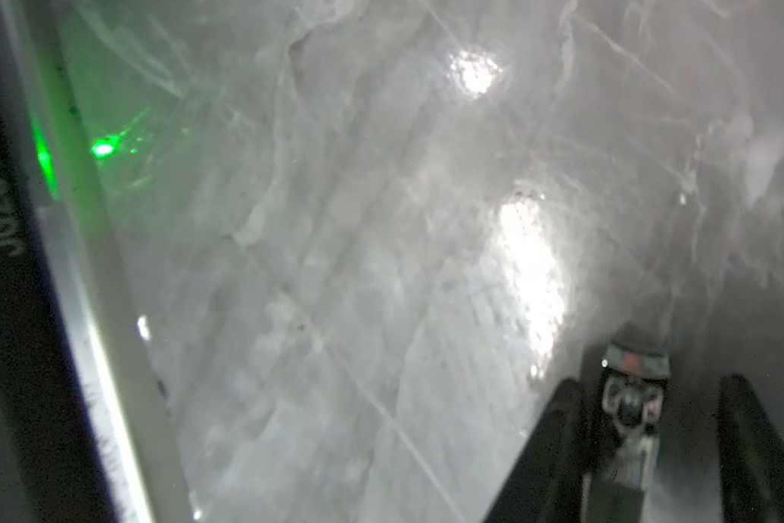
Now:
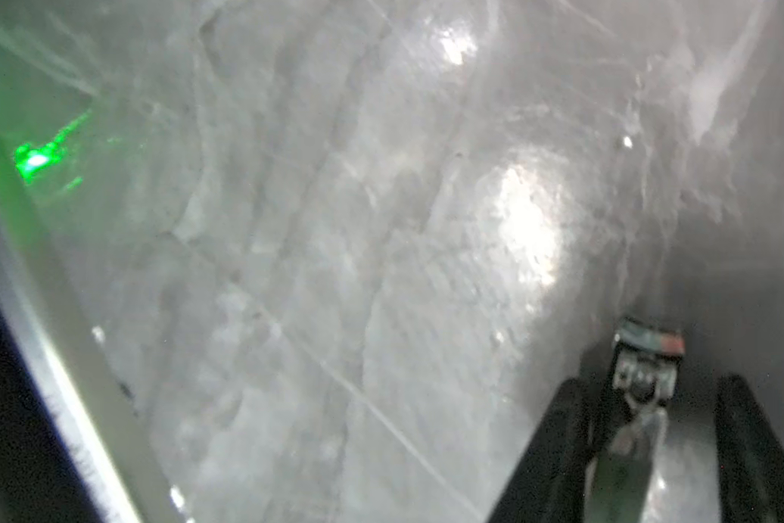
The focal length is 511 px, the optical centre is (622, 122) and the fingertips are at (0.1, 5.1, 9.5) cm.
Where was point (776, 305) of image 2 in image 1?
out of view
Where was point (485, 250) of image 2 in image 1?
[533, 288]
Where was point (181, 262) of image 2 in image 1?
[236, 266]
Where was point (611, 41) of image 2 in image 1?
[676, 101]
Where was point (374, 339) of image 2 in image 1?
[413, 364]
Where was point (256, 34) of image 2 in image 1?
[341, 57]
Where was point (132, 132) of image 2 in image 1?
[210, 136]
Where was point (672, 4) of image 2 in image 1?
[737, 73]
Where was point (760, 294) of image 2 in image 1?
out of view
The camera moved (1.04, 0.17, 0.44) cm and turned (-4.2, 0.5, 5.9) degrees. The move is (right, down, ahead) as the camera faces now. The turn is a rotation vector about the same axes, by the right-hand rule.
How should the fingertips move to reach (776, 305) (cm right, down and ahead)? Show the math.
In image 1: out of view, so can't triangulate
Estimated depth ≈ 9.1 cm
Right of the camera ≈ 2.8 cm
Down from the camera ≈ 3.0 cm
From the fingertips = (right, down, depth) - fingertips = (2.8, 3.0, 9.1) - (0.1, 5.1, 9.5) = (2.7, -2.1, -0.4) cm
Would the fingertips close on that exact spot? no
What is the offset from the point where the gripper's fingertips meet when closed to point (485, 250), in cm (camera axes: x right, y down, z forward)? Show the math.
In image 1: (533, 288)
Lens distortion: small
With the camera's turn undone = (533, 288) rotated by (4.2, -0.5, -5.9) degrees = (546, 256)
Shift in x = 546 - 485 = 61 px
Pixels from centre = 546 - 622 = -76 px
Depth = (focal length * move right - pixels from centre * move ahead) / shift = (511 * 1.04 - (-76) * 0.44) / 61 = (531.44 - (-33.44)) / 61 = 564.88 / 61 = 9.3 cm
Right of the camera = (x - centre x) * depth / focal length = (485 - 622) * 9.3 / 511 = -2.5 cm
Down from the camera = (y - centre y) * depth / focal length = (250 - 122) * 9.3 / 511 = 2.3 cm
From the fingertips = (right, down, depth) - fingertips = (-2.5, 2.3, 9.3) - (0.1, 5.1, 9.5) = (-2.6, -2.8, -0.2) cm
Would the fingertips close on that exact spot? no
